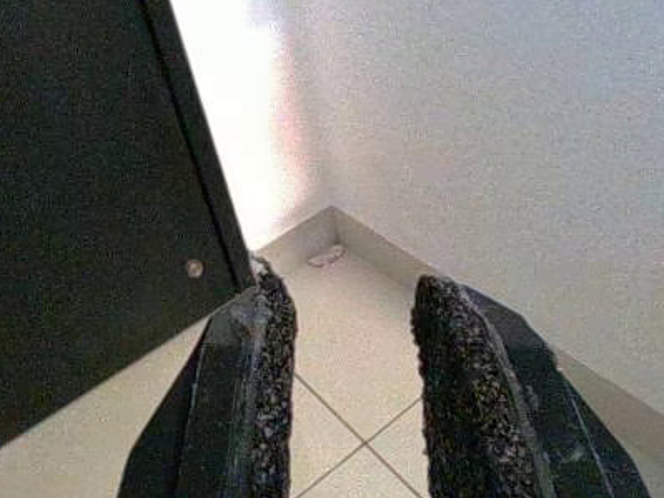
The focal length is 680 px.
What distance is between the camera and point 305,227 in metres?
1.26

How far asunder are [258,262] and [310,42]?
404mm

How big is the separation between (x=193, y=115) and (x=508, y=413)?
0.98 metres

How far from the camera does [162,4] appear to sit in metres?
0.90

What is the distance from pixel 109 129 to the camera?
945mm

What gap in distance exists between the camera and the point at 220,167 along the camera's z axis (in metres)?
1.08

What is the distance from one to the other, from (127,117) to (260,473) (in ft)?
3.11

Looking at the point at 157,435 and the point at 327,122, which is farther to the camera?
the point at 327,122

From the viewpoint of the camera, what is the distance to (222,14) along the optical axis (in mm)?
980

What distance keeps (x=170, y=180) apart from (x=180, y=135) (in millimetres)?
74

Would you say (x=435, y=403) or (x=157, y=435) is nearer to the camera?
(x=157, y=435)

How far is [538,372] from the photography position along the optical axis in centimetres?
8.4

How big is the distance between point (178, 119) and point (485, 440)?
981 millimetres

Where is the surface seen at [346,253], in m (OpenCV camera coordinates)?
(0.030, 0.005, 1.302)

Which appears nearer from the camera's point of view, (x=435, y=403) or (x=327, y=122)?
(x=435, y=403)

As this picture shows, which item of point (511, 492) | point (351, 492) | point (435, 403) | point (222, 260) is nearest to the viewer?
point (511, 492)

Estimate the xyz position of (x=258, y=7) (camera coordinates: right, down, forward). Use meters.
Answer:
(-0.111, -0.372, 1.005)

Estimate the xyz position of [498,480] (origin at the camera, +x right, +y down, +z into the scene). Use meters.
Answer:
(0.018, 0.025, 0.074)

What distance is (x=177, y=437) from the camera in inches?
3.04

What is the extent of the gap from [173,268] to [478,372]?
3.546 ft

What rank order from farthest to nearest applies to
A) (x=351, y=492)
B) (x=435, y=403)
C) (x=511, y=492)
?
(x=351, y=492), (x=435, y=403), (x=511, y=492)

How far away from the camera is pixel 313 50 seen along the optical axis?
1055mm

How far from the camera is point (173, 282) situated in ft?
3.74
